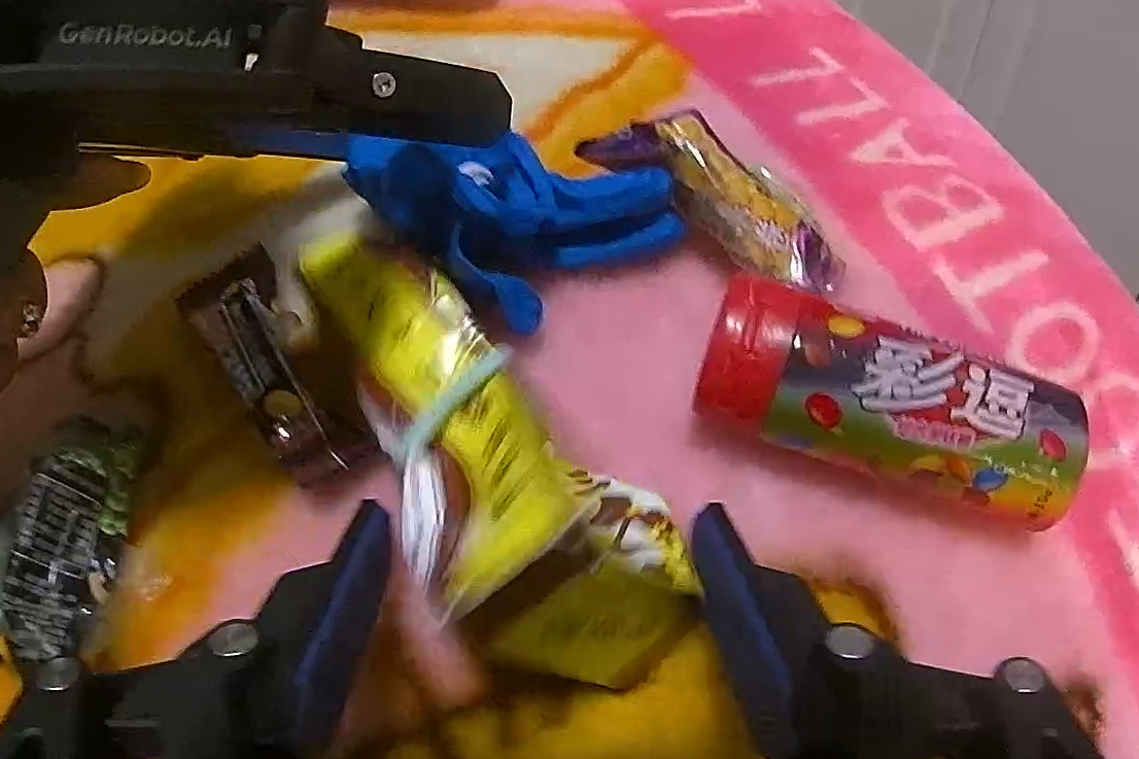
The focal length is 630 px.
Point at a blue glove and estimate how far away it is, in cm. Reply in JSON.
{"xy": [486, 215], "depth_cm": 14.6}
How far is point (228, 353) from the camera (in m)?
0.146
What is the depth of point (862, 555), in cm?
11.7
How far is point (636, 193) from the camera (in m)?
0.160
